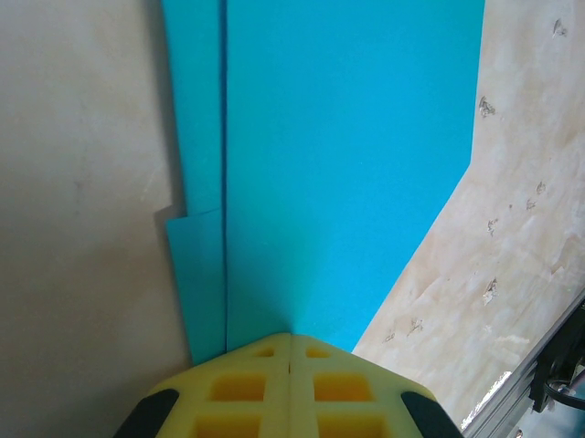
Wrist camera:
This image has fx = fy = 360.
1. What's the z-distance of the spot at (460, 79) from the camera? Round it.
10 centimetres.
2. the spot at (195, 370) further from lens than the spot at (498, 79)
No.
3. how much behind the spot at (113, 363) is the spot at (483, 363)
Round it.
14 centimetres.
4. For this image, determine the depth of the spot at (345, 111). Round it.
8 centimetres.
